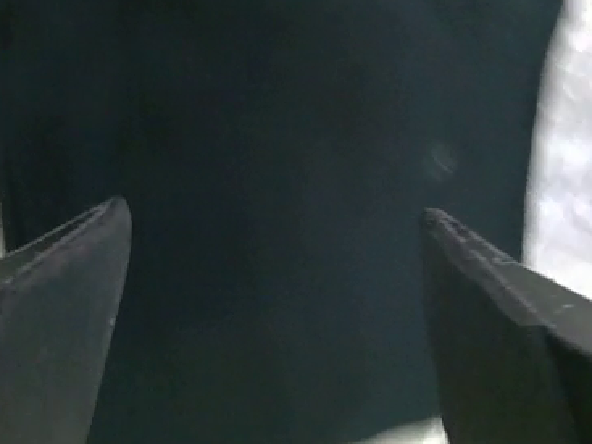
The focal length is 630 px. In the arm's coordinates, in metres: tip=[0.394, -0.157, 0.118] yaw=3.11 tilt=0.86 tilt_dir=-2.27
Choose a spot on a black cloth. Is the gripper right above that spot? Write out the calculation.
Black cloth: at (278, 112)
Spot straight below the gripper: (131, 143)
Offset right in the image ~ 0.057 m
Offset up in the image ~ 0.007 m
Image right, in the arm's axes = (cos(yaw), sin(yaw)) = (cos(3.11), sin(3.11)) = (-1.000, 0.032)
Image up, in the arm's axes = (-sin(yaw), cos(yaw)) = (-0.032, -1.000)
Move = offset right * image right + offset up * image up = 0.057 * (-1.000, 0.032) + 0.007 * (-0.032, -1.000) = (-0.057, -0.005) m
New position = tip + move = (0.394, -0.157) + (-0.057, -0.005) = (0.337, -0.162) m
Length of the move = sqrt((-0.057)**2 + (-0.005)**2) = 0.057 m
Lined up (within 0.02 m)? 0.057 >= 0.02, so no
